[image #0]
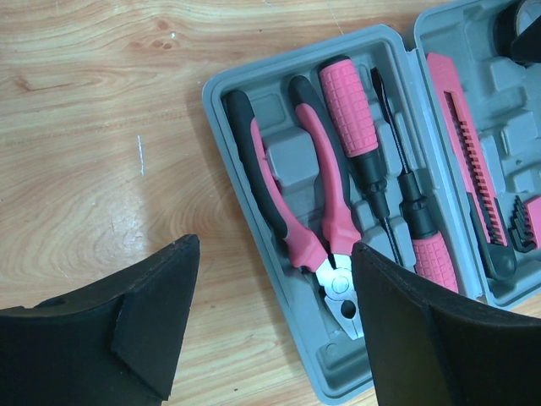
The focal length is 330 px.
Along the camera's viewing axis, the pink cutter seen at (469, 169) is 21.6 cm out.
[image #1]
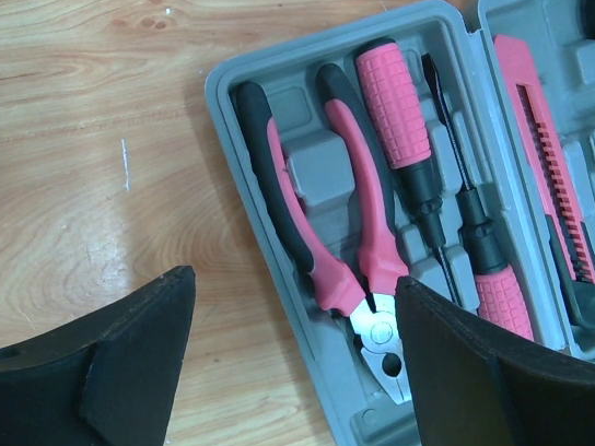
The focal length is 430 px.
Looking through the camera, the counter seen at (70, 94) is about 17.8 cm away.
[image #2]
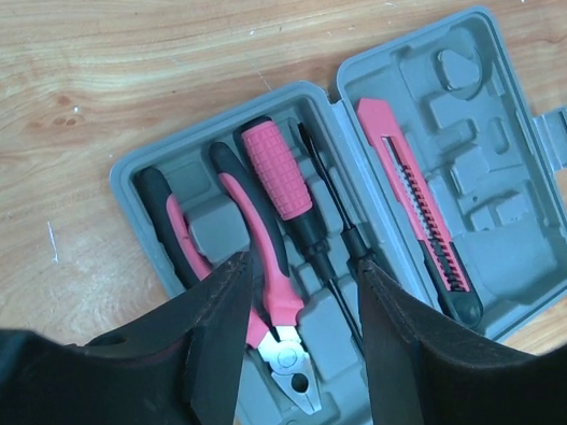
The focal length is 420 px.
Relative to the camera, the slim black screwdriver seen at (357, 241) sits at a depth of 24.4 cm.
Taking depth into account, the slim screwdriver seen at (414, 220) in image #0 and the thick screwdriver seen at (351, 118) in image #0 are 7.5 cm apart.
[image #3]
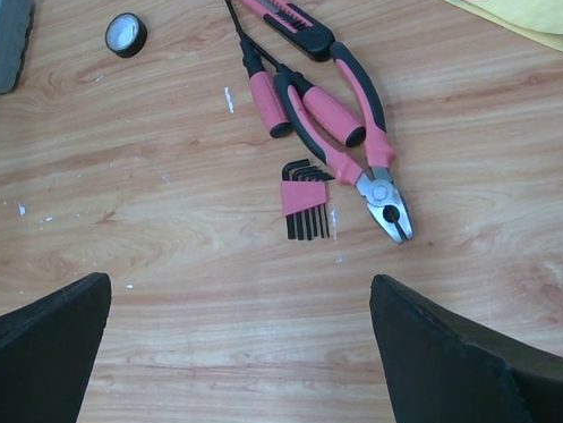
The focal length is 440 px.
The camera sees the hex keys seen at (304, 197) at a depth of 34.1 cm.
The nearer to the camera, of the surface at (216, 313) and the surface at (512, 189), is the surface at (512, 189).
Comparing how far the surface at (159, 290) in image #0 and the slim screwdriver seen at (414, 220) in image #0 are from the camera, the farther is the slim screwdriver seen at (414, 220) in image #0.
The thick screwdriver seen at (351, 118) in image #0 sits 19.0 cm from the camera.
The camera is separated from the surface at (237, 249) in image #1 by 19.8 cm.
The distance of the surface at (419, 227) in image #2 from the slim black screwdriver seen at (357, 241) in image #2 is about 4.1 cm.
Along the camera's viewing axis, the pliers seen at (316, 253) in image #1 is 19.3 cm out.
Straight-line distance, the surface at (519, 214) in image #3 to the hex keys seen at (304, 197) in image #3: 14.6 cm.
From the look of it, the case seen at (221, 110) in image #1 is 18.0 cm from the camera.
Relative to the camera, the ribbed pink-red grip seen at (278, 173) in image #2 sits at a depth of 22.6 cm.
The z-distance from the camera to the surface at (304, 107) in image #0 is 19.0 cm.
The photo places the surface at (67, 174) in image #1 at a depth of 17.9 cm.
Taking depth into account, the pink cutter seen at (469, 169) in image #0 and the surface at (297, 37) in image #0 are 14.0 cm apart.
